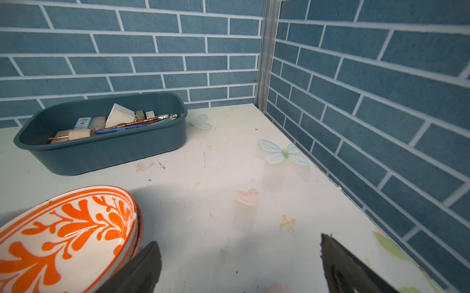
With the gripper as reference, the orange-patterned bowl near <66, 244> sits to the left.
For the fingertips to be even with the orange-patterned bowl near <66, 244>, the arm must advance 2.4 inches.
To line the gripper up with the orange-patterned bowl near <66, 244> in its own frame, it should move 7.7 inches to the left and 3.4 inches down.
